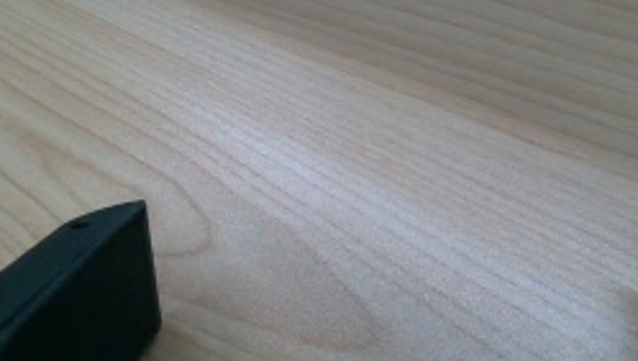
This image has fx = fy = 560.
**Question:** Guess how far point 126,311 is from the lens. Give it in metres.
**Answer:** 0.083 m

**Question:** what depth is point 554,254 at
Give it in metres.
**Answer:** 0.120 m

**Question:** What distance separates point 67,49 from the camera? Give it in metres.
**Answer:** 0.172 m

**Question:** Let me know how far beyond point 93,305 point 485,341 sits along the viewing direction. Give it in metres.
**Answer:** 0.035 m

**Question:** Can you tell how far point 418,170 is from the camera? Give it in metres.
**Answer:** 0.137 m

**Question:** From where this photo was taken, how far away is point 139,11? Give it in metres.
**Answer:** 0.182 m

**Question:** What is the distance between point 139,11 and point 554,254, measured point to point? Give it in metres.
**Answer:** 0.144 m

